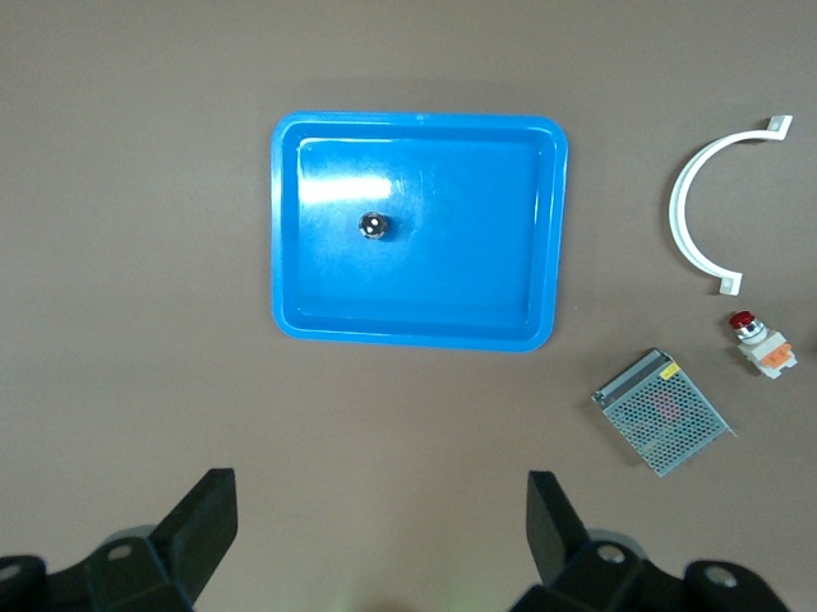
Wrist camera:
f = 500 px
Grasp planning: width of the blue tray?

~33.1 cm.

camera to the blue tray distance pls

~58.1 cm.

